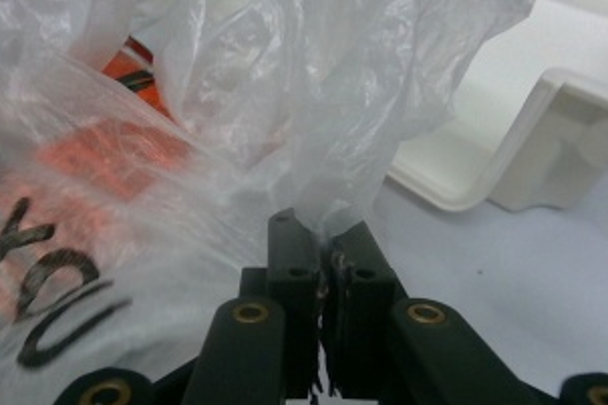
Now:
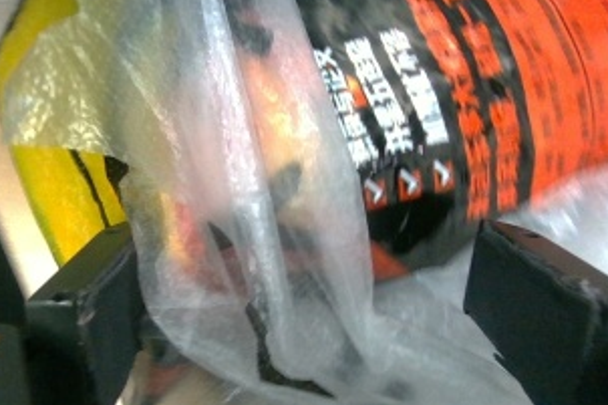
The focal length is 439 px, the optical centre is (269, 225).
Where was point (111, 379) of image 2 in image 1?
on the gripper
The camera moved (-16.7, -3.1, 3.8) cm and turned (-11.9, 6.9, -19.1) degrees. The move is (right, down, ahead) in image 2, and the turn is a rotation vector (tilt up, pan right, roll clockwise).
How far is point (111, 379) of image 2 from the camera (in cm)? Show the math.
In image 1: it moves with the camera, so can't triangulate
Estimated depth ≈ 7.2 cm
